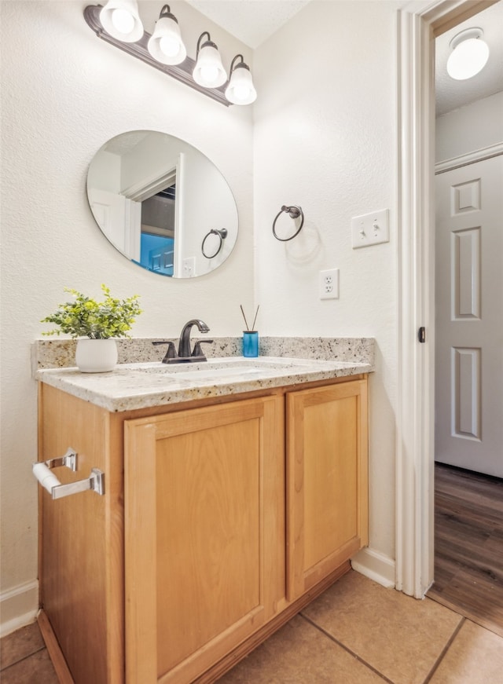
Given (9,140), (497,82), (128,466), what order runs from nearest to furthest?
(128,466) → (9,140) → (497,82)

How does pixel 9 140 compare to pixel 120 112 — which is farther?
pixel 120 112

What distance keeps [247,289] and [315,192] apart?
1.72 feet

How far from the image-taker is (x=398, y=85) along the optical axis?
119cm

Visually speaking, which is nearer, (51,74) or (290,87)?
(51,74)

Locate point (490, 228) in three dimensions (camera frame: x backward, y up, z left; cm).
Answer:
(-207, 66, -139)

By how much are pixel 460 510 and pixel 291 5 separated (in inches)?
94.4

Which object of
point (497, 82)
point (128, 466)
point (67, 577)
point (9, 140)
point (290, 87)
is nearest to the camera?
point (128, 466)

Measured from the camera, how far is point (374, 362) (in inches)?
49.6

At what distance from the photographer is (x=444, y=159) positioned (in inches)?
88.6

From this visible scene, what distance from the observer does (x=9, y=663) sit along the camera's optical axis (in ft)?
3.11

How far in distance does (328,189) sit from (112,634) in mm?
1497

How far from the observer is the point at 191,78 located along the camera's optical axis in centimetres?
146

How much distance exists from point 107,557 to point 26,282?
85 cm

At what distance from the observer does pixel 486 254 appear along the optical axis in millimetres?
2086

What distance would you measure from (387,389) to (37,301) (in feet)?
3.89

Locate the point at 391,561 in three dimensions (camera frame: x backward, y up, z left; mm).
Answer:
(-1222, -755, -480)

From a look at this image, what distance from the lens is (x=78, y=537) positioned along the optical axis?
81 cm

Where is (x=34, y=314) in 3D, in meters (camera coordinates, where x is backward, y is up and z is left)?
(-1.11, 0.09, 0.68)

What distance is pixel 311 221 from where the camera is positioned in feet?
4.87

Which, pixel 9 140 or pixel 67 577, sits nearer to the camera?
pixel 67 577

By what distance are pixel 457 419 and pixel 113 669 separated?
87.2 inches

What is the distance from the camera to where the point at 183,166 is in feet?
4.86
